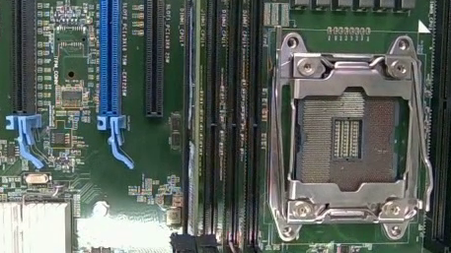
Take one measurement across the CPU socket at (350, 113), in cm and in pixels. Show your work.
Physical size ≈ 8.4 cm
Endpoints: (350, 54), (350, 222)
Size in pixels = 222 - 54 = 168 px
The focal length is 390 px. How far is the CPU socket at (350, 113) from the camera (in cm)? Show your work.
Depth = focal length * physical size / size in pixels = 390 * 8.4 / 168 = 19.5 cm
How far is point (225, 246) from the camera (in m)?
0.19
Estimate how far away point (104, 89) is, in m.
0.18
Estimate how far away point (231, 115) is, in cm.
19.1
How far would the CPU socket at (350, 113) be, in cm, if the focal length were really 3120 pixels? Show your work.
Depth = focal length * physical size / size in pixels = 3120 * 8.4 / 168 = 156.0 cm
